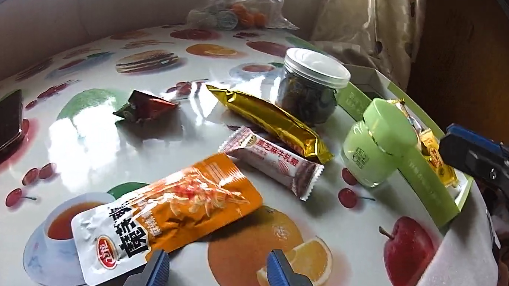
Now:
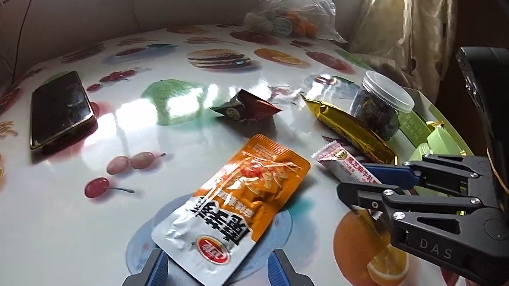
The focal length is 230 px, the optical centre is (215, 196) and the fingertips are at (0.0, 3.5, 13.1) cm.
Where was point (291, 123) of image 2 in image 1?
[198, 117]
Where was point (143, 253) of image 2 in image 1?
[34, 252]
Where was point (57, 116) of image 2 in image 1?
out of view
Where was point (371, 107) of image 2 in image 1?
[296, 86]
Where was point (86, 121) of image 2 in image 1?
[15, 138]
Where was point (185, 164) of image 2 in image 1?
[77, 171]
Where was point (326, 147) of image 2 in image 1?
[233, 136]
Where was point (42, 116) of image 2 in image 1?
out of view
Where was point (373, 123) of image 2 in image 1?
[301, 103]
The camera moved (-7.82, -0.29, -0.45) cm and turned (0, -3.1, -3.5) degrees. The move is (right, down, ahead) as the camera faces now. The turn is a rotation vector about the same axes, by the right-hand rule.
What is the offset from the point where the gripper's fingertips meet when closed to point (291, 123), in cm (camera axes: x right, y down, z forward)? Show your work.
Same point in image 1: (198, 117)
Lens distortion: too large to triangulate
Depth: about 20.9 cm
Right of the camera: about 7.5 cm
Down from the camera: about -7.2 cm
Offset = (right, down, depth) - fingertips = (7.5, -7.2, 20.9) - (0.0, 3.5, 13.1) = (7.5, -10.7, 7.8) cm
If I closed now, would that point be between the fingertips? no
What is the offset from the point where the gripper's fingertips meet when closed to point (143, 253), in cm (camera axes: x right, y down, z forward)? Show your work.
Same point in image 1: (34, 252)
Lens distortion: too large to triangulate
Depth: about 13.1 cm
Right of the camera: about -4.4 cm
Down from the camera: about 3.4 cm
Offset = (right, down, depth) - fingertips = (-4.4, 3.4, 13.1) - (0.0, 3.5, 13.1) = (-4.4, -0.1, 0.0) cm
If I closed now, would that point be between the fingertips? maybe
